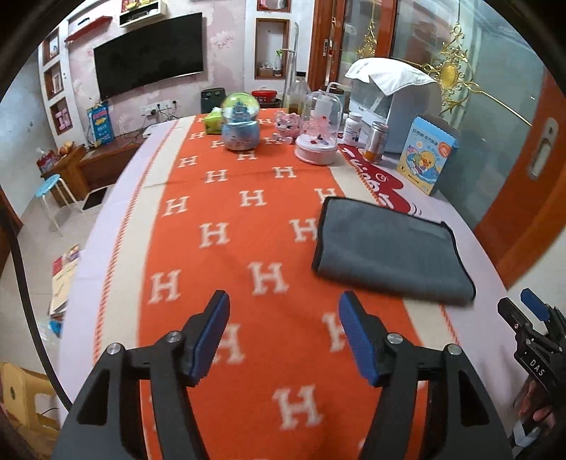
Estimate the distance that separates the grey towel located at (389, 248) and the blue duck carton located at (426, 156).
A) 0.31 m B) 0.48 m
A) 0.31 m
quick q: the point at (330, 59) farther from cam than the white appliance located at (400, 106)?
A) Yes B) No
A) Yes
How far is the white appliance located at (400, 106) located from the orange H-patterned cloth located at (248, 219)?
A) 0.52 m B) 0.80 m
A) 0.52 m
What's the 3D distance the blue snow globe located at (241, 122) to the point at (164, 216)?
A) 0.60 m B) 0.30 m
B) 0.30 m
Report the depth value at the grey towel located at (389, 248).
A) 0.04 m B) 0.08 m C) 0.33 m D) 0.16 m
C) 0.33 m
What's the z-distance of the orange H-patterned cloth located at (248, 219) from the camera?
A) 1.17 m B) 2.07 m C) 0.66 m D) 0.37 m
D) 0.37 m
